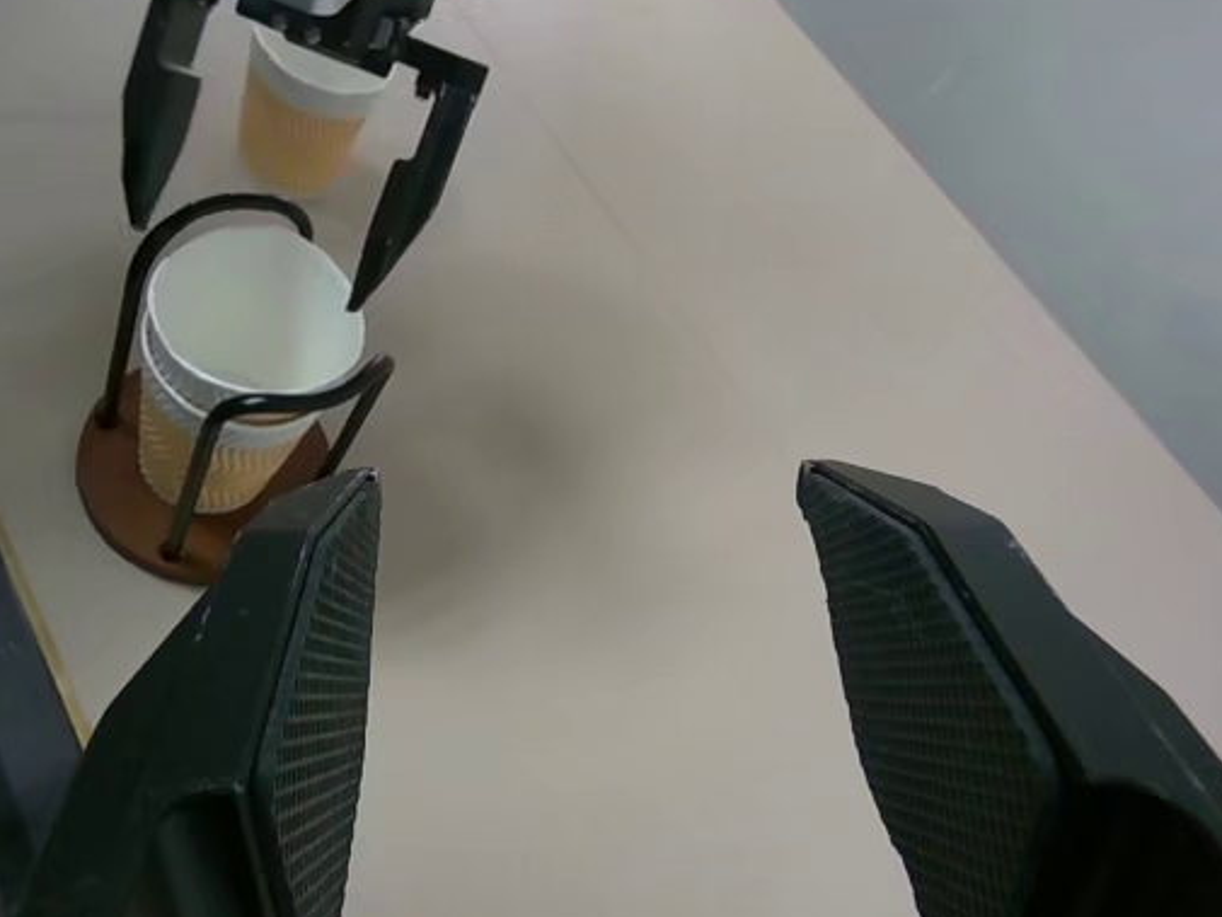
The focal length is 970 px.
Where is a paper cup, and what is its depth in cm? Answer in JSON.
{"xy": [310, 102], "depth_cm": 45.1}
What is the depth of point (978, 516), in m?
0.080
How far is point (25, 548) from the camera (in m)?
0.358
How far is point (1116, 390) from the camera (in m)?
0.749
